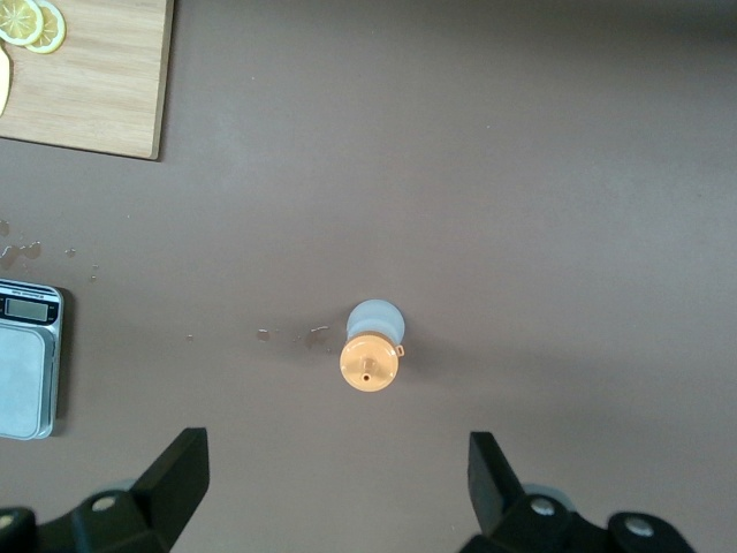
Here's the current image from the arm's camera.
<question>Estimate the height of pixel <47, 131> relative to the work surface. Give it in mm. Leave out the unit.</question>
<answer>16</answer>
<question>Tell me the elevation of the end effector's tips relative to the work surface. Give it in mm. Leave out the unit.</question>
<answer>393</answer>
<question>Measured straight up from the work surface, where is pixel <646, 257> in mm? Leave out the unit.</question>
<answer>0</answer>
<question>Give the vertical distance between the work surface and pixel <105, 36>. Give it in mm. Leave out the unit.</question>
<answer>16</answer>
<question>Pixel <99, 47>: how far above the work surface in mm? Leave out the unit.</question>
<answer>16</answer>
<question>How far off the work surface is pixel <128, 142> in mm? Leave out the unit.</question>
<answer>16</answer>
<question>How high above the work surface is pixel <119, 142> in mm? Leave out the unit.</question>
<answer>16</answer>
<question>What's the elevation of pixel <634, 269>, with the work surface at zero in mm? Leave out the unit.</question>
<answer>0</answer>
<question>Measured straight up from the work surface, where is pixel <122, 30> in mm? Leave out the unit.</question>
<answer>16</answer>
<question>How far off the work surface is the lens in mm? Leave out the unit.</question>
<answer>548</answer>
